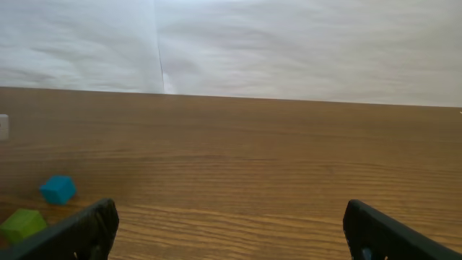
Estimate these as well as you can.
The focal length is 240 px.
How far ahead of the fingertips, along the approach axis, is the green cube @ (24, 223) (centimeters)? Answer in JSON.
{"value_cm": 10.4}
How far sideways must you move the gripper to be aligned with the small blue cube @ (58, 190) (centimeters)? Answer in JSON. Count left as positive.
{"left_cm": 22.7}
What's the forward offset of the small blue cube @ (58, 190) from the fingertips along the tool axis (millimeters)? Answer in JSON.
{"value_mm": 157}
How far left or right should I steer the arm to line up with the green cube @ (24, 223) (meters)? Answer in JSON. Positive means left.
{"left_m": 0.229}
